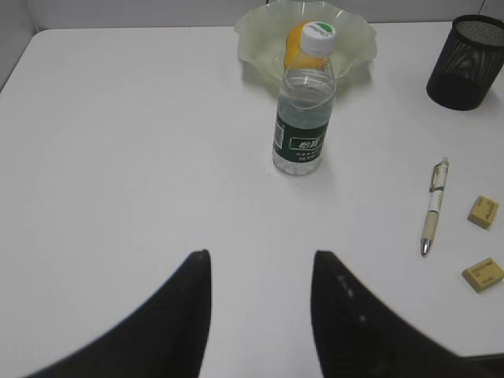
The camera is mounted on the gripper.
- If I flick the yellow eraser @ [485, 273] sideways toward whichever left-or-right border of the image is closest, does it go left or right?
- Right
- If this image were rotated 180 degrees, on which side of the bottle @ [307, 94] would the yellow eraser be, left or right?
- Left
- Rotating the picture 90 degrees counterclockwise, which would sit farther left, the yellow eraser or the bottle @ [307, 94]?
- The bottle
